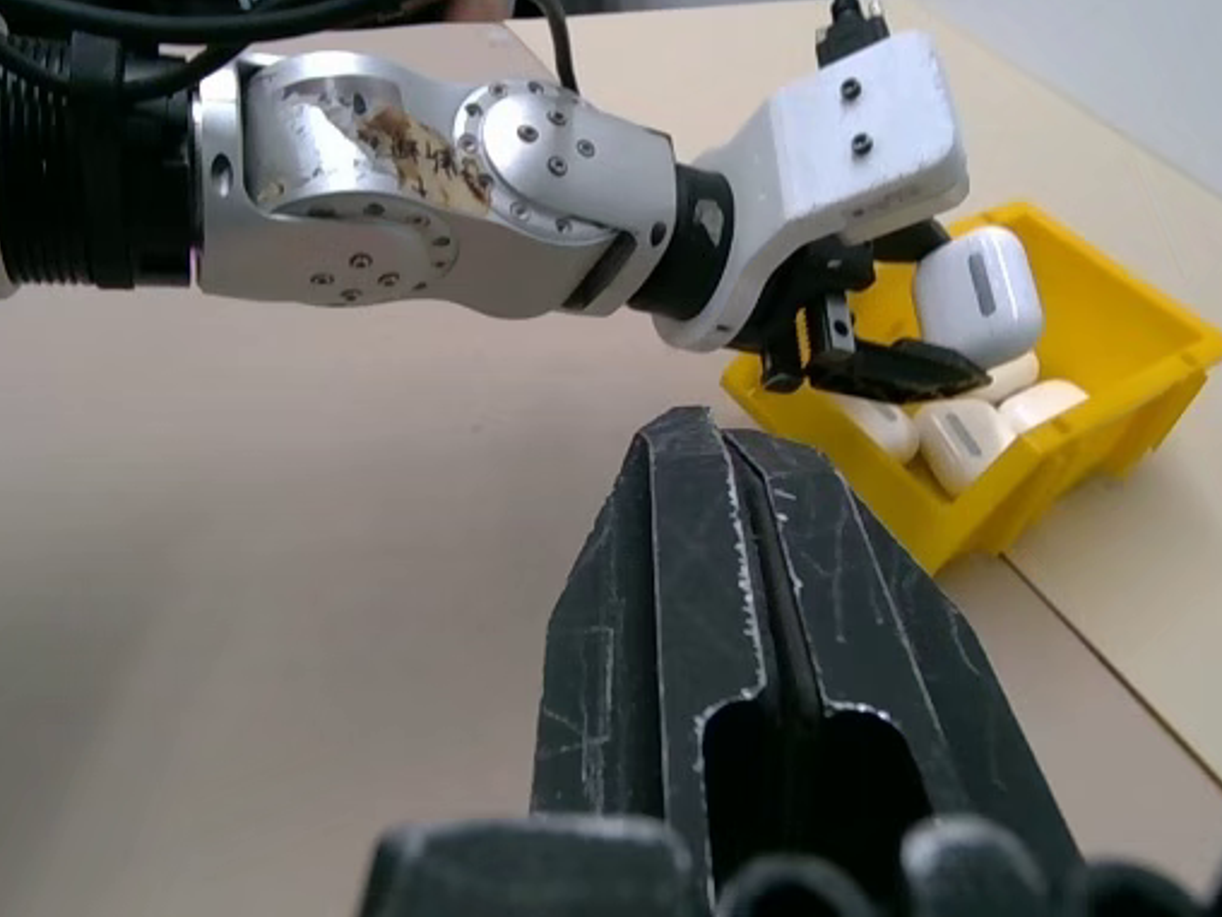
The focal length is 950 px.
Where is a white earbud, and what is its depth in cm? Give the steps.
Position in the image: (975, 287)
Opposite edges: (961, 240), (992, 366)
Size in pixels = sqrt((992 - 961)**2 + (366 - 240)**2) = 130 px
Actual size ~ 4.5 cm
Depth = focal length * actual size / size in pixels = 950 * 4.5 / 130 = 32.9 cm
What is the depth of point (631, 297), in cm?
29.8
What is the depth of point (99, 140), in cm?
21.7
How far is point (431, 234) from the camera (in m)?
0.248
